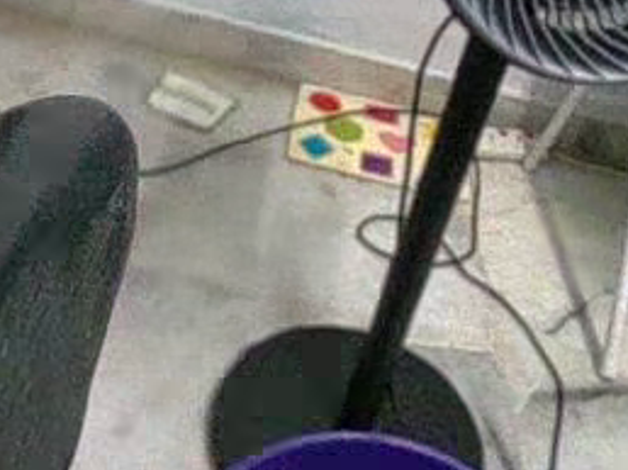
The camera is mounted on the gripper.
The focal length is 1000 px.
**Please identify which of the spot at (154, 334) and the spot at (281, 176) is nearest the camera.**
the spot at (154, 334)

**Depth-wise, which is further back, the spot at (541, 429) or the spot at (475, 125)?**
the spot at (541, 429)

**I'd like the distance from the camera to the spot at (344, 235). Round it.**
1.3m

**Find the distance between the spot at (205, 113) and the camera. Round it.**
1.4m

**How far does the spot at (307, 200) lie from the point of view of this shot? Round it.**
1.3m

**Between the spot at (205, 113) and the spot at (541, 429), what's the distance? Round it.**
0.6m

